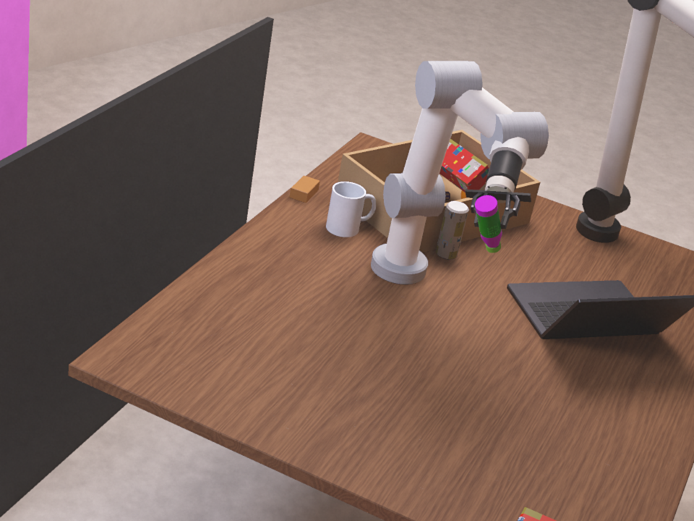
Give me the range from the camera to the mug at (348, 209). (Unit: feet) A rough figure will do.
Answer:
9
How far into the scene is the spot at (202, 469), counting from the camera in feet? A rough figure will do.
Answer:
11
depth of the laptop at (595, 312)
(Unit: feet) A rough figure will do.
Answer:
8
